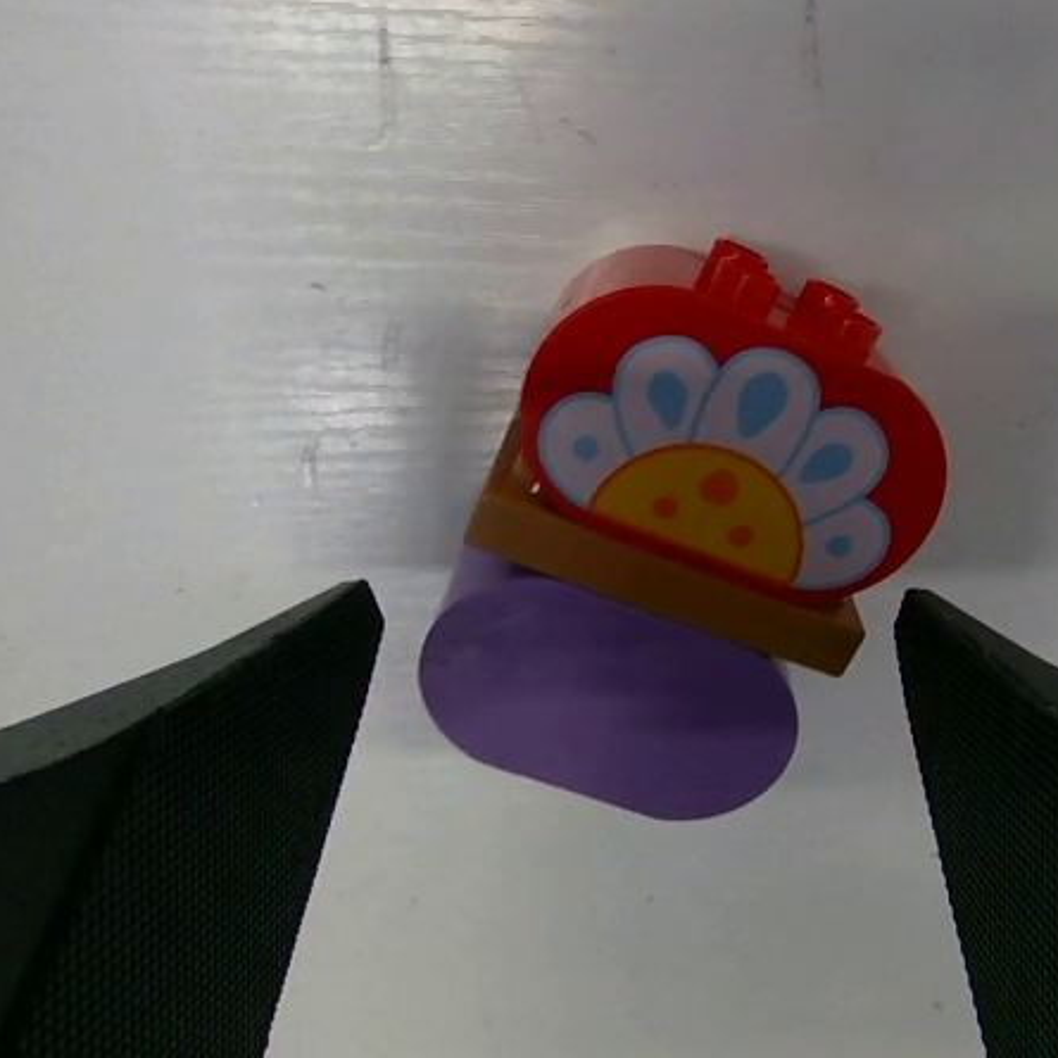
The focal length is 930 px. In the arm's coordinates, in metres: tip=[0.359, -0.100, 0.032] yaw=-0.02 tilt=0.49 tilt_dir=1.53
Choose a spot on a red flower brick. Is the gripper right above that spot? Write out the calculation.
Red flower brick: pixel (733, 426)
Spot straight below the gripper: (632, 604)
Error right in the image: about 0.015 m
Error up in the image: about 0.031 m
Image right, in the arm's axes = (cos(yaw), sin(yaw)) = (cos(-0.02), sin(-0.02)) = (1.000, -0.020)
Image up, in the arm's axes = (-sin(yaw), cos(yaw)) = (0.020, 1.000)
Move = error right * image right + error up * image up = 0.015 * (1.000, -0.020) + 0.031 * (0.020, 1.000) = (0.016, 0.031) m
Goal = tip + move = (0.359, -0.100) + (0.016, 0.031) = (0.375, -0.069) m
Length of the move = sqrt(0.016^2 + 0.031^2) = 0.035 m
Lined up (within 0.02 m)? 0.035 >= 0.02, so no
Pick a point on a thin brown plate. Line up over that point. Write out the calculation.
Thin brown plate: pixel (669, 576)
Spot straight below the gripper: (632, 604)
Error right in the image: about 0.006 m
Error up in the image: about 0.007 m
Image right, in the arm's axes = (cos(yaw), sin(yaw)) = (cos(-0.02), sin(-0.02)) = (1.000, -0.020)
Image up, in the arm's axes = (-sin(yaw), cos(yaw)) = (0.020, 1.000)
Move = error right * image right + error up * image up = 0.006 * (1.000, -0.020) + 0.007 * (0.020, 1.000) = (0.006, 0.007) m
Goal = tip + move = (0.359, -0.100) + (0.006, 0.007) = (0.365, -0.093) m
Length of the move = sqrt(0.006^2 + 0.007^2) = 0.009 m
Lined up before the move (within 0.02 m)? 0.009 < 0.02, so yes
